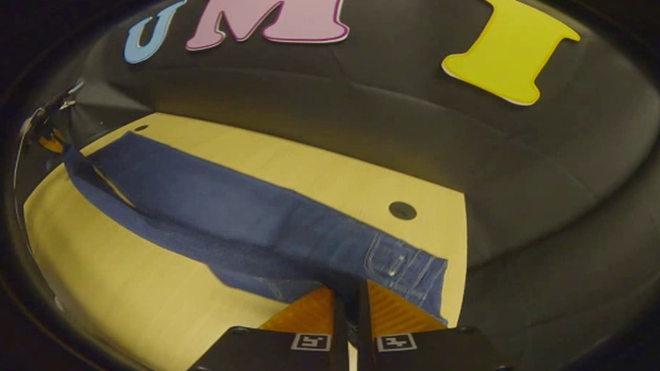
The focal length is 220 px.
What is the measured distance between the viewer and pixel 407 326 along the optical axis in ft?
0.26

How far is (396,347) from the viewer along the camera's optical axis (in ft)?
0.19

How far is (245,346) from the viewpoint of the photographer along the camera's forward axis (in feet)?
0.18

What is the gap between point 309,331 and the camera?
79 millimetres

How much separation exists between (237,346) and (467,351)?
0.09 meters

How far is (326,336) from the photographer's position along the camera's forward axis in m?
0.07

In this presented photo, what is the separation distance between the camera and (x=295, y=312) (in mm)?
99

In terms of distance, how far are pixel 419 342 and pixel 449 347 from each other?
0.01m

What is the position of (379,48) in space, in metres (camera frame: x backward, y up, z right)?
(-0.225, 0.215, 0.059)

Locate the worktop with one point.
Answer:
[125, 298]

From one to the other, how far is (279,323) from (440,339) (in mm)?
78

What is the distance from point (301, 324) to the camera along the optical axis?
0.09 metres

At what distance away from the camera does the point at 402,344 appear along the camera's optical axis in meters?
0.06

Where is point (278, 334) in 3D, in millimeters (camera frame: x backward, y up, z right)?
(-69, -71, -25)

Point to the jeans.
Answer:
[233, 219]
